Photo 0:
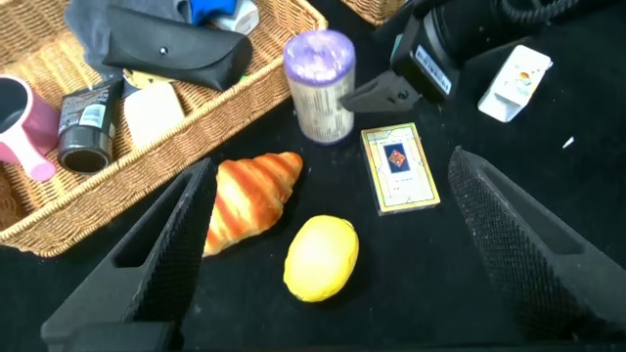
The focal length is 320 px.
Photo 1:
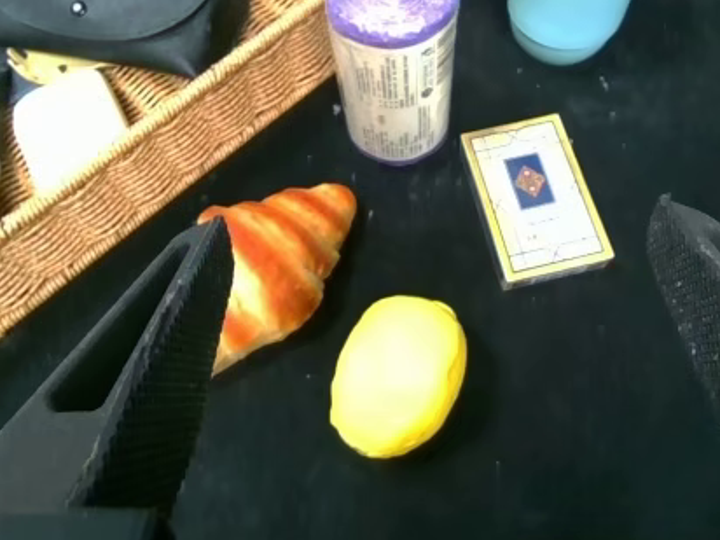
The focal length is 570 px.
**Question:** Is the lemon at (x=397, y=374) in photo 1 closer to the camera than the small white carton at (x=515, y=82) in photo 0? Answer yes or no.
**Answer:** Yes.

